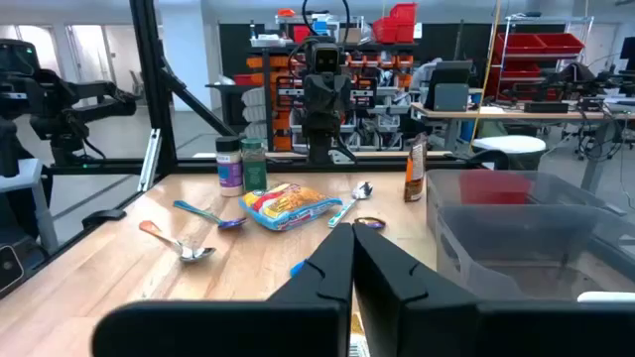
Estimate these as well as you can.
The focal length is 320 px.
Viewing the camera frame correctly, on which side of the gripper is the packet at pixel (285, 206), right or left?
left
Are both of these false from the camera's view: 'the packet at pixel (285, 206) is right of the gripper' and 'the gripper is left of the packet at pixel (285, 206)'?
yes
